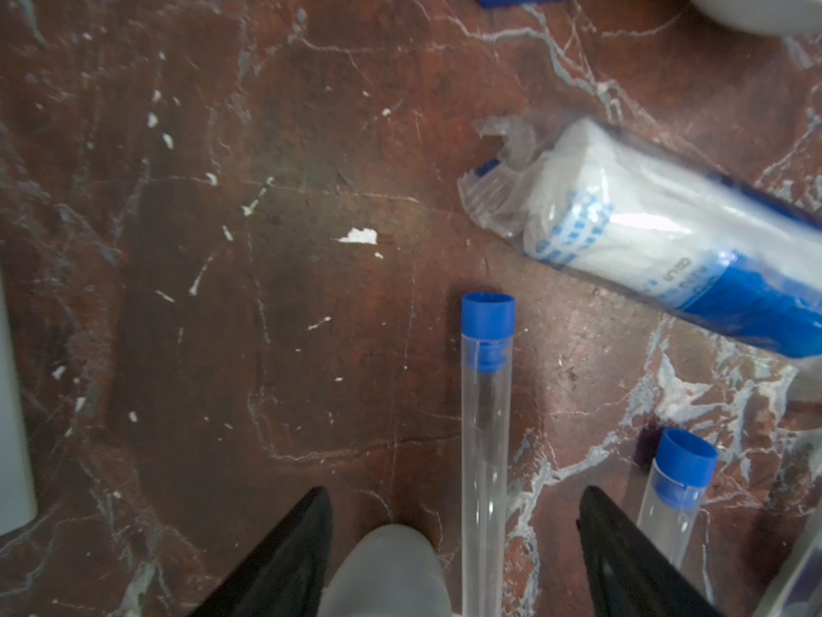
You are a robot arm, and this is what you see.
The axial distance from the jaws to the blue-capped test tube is 26 mm.
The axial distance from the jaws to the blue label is 7 mm.
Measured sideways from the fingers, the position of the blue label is 73 mm right.
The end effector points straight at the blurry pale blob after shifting 20 mm left and 22 mm down.
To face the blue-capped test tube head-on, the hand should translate 11 mm right and 1 mm up.
